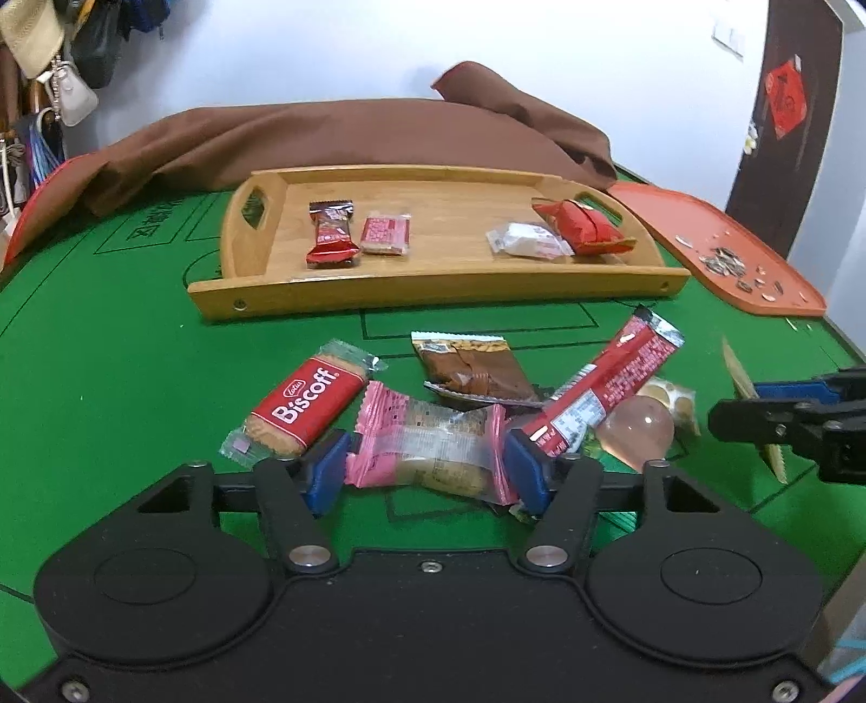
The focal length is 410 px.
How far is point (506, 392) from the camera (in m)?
0.18
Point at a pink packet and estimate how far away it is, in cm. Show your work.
Location: (385, 233)
Edge pixels: (362, 233), (409, 236)
Span in pixels = √((409 − 362)² + (236 − 233)²) = 47 px
Real span ≈ 3.6 cm
Distance from the camera = focal length × real span / span in pixels = 410 × 3.6 / 47 = 31.4 cm
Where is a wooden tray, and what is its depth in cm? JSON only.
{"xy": [434, 282], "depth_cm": 24.6}
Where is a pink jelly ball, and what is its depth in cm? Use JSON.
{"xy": [642, 428], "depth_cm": 15.4}
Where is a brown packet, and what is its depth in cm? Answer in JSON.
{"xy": [477, 369], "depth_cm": 19.7}
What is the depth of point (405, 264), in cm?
28.3
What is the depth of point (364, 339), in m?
0.23
